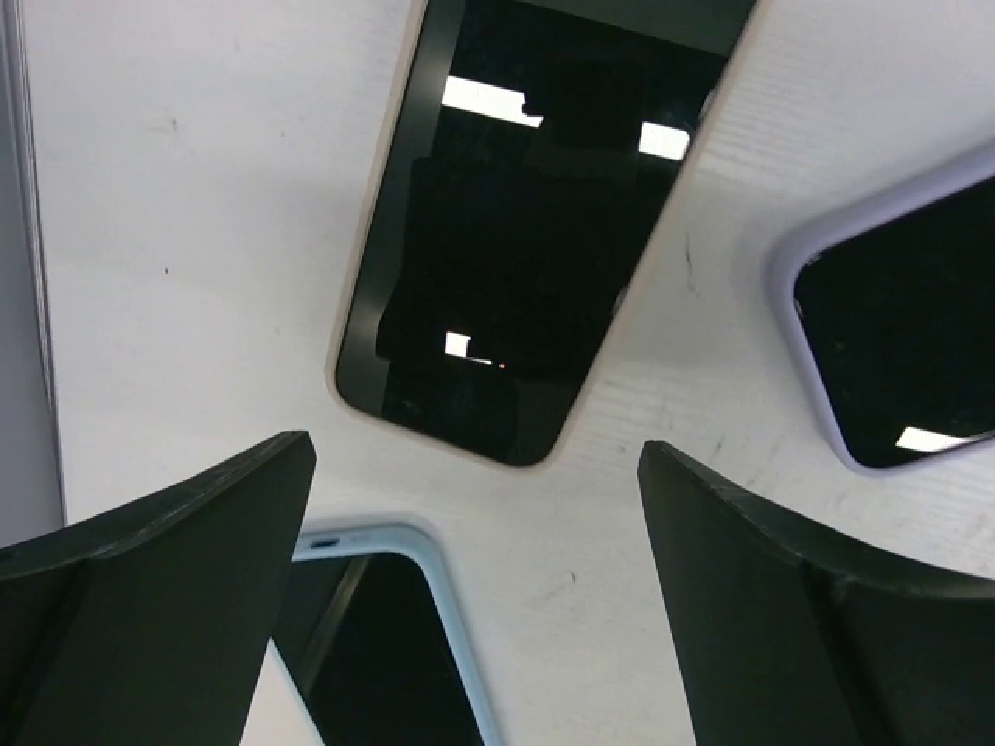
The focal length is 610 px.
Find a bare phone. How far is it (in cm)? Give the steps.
Position in the image: (529, 233)
Endpoints: (395, 133), (645, 245)
Span in the image = √((645 − 395)² + (245 − 133)²) = 274 px
True span ≈ 7.2 cm
Depth = focal length × true span ÷ span in the image = 610 × 7.2 ÷ 274 = 16.0 cm
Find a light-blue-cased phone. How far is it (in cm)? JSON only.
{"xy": [389, 653], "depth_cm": 23.5}
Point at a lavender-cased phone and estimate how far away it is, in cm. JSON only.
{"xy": [918, 327], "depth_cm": 15.3}
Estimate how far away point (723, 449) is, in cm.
18.7
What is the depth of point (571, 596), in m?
0.22
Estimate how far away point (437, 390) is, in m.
0.19
